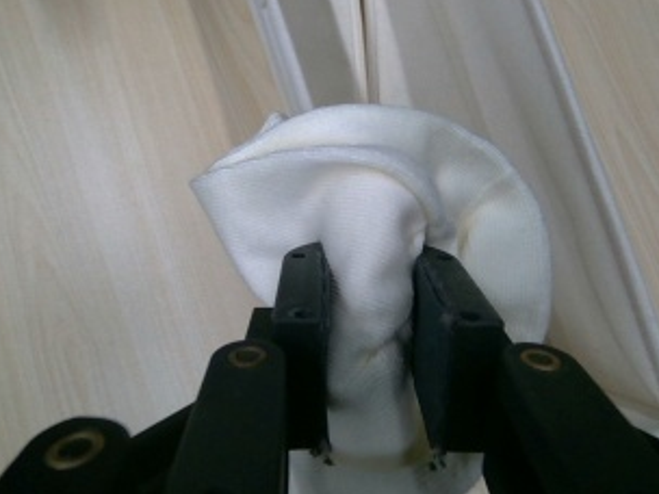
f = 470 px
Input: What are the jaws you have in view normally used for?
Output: Gripping and holding objects
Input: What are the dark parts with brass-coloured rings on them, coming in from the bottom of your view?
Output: My gripper's fingers
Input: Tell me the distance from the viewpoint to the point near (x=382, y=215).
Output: ~0.093 m
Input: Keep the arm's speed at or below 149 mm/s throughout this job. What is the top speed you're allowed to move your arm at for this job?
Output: 149 mm/s
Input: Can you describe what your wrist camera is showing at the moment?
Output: My two black gripper jaws are closed around a bunched-up piece of white fabric. Behind it are pale, light wood-grain surfaces, with a whitish strip running between them towards the top of the view.
